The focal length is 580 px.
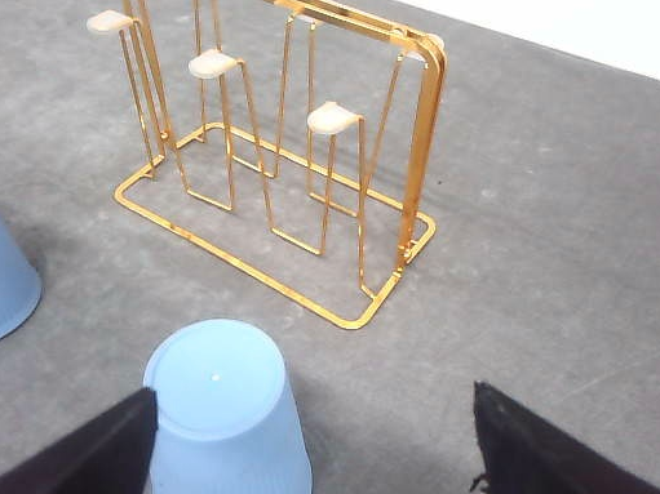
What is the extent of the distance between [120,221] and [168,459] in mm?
254

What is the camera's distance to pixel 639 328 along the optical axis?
398 mm

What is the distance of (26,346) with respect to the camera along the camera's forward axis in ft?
1.18

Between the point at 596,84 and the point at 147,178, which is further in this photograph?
the point at 596,84

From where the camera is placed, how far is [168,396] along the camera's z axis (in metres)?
0.23

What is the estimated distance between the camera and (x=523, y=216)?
1.543ft

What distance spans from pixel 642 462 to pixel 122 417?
323 millimetres

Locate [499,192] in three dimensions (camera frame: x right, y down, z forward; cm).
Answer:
(14.0, -4.5, 49.0)

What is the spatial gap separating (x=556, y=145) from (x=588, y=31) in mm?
187

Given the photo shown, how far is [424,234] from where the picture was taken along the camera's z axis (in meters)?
0.45

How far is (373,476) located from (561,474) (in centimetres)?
24.5

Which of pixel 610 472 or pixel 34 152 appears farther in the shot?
pixel 34 152

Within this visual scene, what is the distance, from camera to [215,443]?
216mm

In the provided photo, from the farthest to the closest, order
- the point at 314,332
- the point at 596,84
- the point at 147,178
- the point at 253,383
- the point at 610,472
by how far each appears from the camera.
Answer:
1. the point at 596,84
2. the point at 147,178
3. the point at 314,332
4. the point at 253,383
5. the point at 610,472

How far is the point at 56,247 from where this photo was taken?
1.376ft

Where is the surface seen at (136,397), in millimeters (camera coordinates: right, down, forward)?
(-39, 30, 116)

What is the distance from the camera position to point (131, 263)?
1.353ft

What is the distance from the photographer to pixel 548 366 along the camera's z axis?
372 millimetres

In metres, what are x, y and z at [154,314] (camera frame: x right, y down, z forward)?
(-0.116, 0.044, 0.382)

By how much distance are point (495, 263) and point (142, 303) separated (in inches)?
9.93

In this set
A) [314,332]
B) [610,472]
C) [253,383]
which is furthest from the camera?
[314,332]

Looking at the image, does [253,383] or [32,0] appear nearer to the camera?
[253,383]

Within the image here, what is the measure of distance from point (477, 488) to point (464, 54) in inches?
18.89
